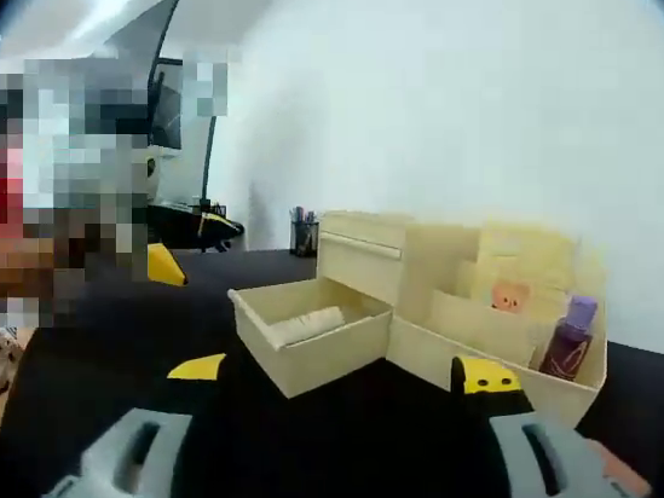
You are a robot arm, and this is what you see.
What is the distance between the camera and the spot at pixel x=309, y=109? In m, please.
From where the picture was taken, the spot at pixel x=309, y=109 is about 0.817 m away.
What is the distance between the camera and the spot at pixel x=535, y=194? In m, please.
From where the picture was taken, the spot at pixel x=535, y=194 is about 0.321 m away.
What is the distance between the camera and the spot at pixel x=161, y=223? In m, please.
From where the picture was taken, the spot at pixel x=161, y=223 is about 0.252 m away.
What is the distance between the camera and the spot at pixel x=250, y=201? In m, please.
From where the picture was taken, the spot at pixel x=250, y=201 is about 1.247 m away.
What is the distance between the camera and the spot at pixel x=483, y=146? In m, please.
From where the picture was taken, the spot at pixel x=483, y=146 is about 0.386 m away.
